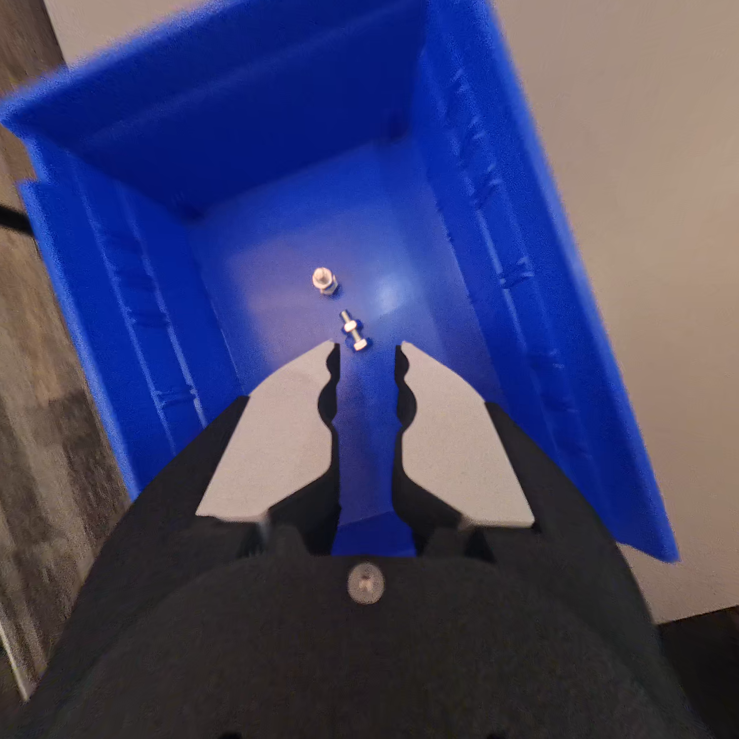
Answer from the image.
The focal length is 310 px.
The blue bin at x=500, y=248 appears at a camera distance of 16.5 centimetres.
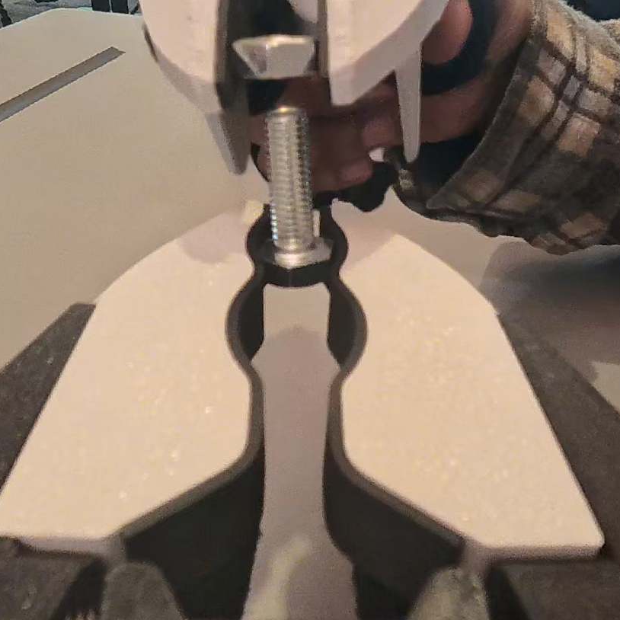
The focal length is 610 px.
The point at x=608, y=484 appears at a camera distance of 7.2 centimetres.
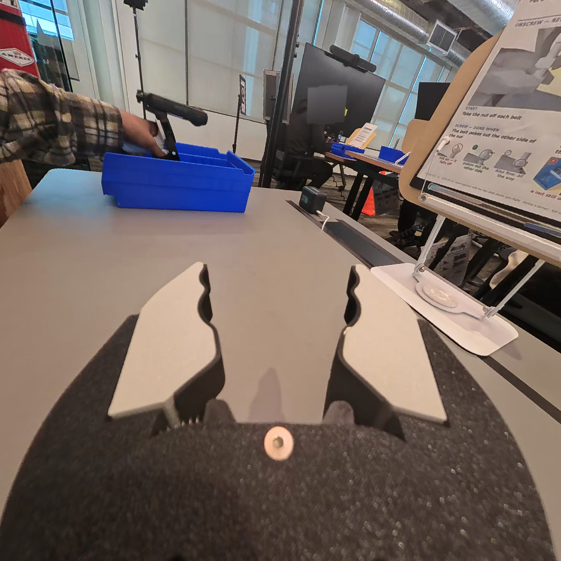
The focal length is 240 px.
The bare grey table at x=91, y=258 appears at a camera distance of 32.7 centimetres.
